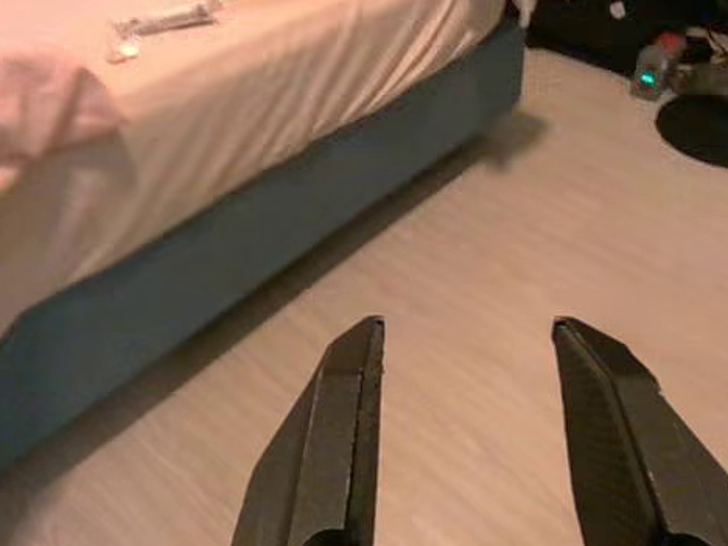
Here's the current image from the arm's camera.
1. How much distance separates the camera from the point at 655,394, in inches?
The point at 655,394 is at a depth of 3 in.
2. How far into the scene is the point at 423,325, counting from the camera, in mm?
Measured from the camera, the point at 423,325 is 1037 mm away.
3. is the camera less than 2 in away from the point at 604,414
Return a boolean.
False
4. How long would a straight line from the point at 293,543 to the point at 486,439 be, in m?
Straight-line distance, the point at 293,543 to the point at 486,439: 0.86 m.
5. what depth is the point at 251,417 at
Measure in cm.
The z-distance from the camera to the point at 251,417 is 93 cm.
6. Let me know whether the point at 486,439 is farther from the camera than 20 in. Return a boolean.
True
